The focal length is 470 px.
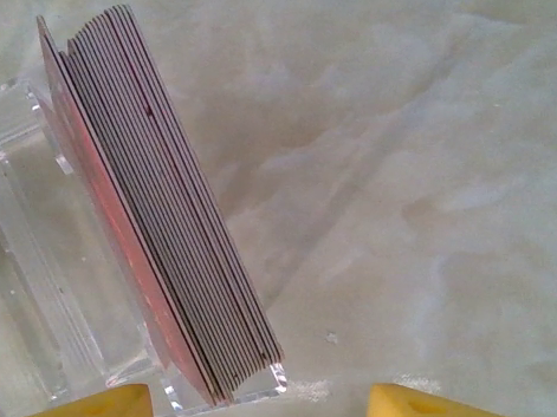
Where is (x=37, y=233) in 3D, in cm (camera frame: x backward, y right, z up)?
(-18.4, -9.8, -1.0)

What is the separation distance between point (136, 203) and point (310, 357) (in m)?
0.112

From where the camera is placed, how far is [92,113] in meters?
0.096

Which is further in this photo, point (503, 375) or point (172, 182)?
point (503, 375)

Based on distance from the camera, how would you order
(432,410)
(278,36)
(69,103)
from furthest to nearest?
1. (278,36)
2. (69,103)
3. (432,410)

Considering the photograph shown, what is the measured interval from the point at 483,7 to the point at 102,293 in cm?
17.6

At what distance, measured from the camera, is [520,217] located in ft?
0.557

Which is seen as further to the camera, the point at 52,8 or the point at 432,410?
the point at 52,8

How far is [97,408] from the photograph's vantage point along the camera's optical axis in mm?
77

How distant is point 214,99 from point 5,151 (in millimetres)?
88

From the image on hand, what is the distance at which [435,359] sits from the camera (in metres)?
0.178

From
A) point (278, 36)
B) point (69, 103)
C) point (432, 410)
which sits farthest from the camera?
point (278, 36)

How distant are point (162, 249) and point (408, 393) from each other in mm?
56

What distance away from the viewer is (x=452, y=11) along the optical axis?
164 mm

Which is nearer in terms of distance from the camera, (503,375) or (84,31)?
(84,31)

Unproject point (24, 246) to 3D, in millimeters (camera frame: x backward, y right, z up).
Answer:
(-185, -105, -16)

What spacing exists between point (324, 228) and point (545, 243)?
7.9cm

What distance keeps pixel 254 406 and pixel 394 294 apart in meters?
0.073

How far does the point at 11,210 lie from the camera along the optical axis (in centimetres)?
18.4

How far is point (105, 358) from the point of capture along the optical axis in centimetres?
18.8

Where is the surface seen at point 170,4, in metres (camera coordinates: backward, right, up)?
(-0.170, -0.039, 0.074)

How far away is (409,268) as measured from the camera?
0.175m

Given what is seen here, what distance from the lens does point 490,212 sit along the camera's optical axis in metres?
0.170
